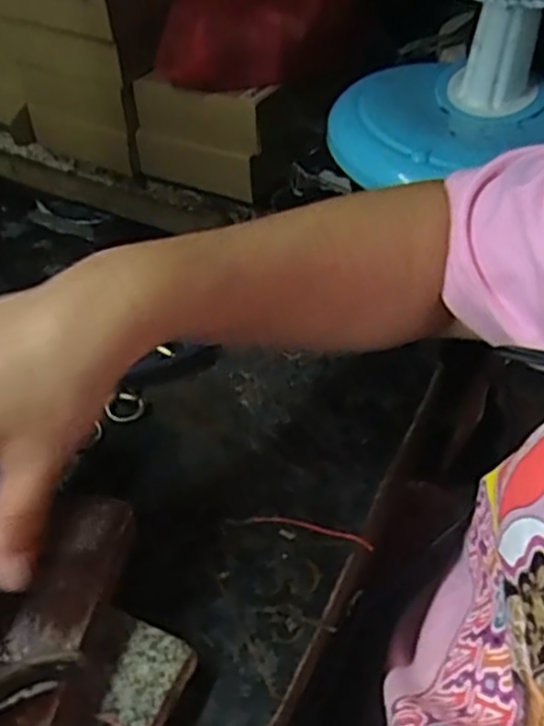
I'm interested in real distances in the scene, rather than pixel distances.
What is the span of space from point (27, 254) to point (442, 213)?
1.020 feet

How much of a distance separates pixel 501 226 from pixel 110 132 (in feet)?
2.836

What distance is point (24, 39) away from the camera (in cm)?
99.3

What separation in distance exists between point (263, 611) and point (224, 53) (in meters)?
0.736

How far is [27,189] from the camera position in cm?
125.4

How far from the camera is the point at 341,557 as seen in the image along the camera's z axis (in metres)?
0.363

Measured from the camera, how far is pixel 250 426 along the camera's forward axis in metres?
0.422

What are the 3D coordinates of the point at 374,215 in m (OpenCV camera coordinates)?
(0.050, -0.071, 0.351)

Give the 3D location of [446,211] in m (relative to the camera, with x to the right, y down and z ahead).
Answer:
(0.086, -0.075, 0.360)

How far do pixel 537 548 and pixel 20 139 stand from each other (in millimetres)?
1080

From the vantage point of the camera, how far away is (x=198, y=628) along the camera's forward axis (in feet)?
1.106

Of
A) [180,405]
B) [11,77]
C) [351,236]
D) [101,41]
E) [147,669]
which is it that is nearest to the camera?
[147,669]

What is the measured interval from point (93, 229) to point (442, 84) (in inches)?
23.51

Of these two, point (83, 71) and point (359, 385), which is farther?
point (83, 71)

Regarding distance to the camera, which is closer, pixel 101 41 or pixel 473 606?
pixel 473 606

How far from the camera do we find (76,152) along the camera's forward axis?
1150 mm

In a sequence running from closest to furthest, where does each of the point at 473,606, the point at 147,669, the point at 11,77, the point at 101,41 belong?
the point at 147,669 < the point at 473,606 < the point at 101,41 < the point at 11,77

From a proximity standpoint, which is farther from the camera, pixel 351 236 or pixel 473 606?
pixel 473 606

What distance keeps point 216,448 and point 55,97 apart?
0.837 meters

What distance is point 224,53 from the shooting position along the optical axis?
885mm

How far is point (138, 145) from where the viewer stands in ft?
3.392

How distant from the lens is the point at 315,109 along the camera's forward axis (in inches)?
39.63

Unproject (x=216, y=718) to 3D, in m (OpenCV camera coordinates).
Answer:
(-0.024, 0.154, 0.312)
